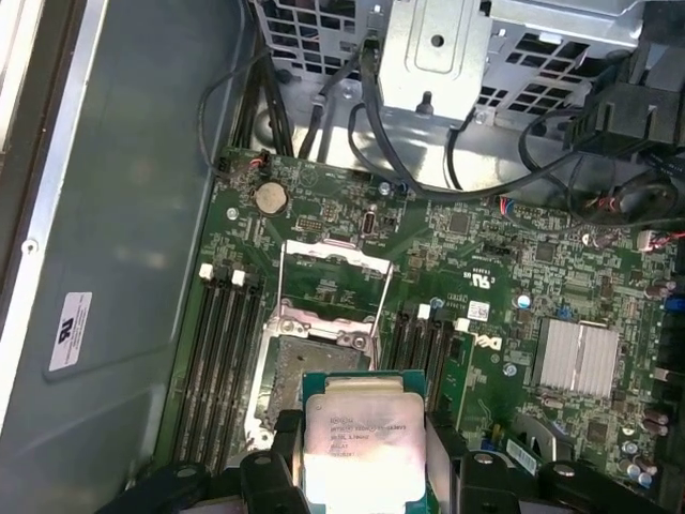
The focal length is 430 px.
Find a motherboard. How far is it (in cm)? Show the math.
Position in the image: (329, 270)
Edge pixels: (187, 304), (652, 387)
Size in the image = √((652 - 187)² + (387 - 304)²) = 472 px
Real size ≈ 30.0 cm
Distance = focal length × real size / size in the image = 430 × 30.0 / 472 = 27.3 cm
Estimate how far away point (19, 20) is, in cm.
12.9
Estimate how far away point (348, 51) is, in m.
0.256
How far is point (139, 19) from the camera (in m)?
0.161
